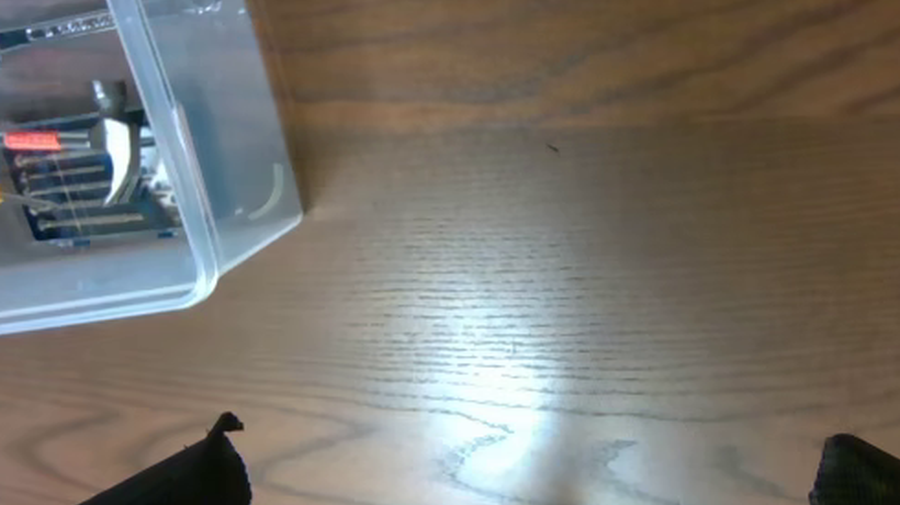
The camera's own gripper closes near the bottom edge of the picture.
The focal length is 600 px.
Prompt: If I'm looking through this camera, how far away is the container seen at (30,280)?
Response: Maybe 35.8cm.

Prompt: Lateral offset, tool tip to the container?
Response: 30.2cm to the left, roughly.

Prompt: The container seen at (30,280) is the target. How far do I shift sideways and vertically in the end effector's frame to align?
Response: Move the gripper 30.2cm to the left and 8.5cm down.

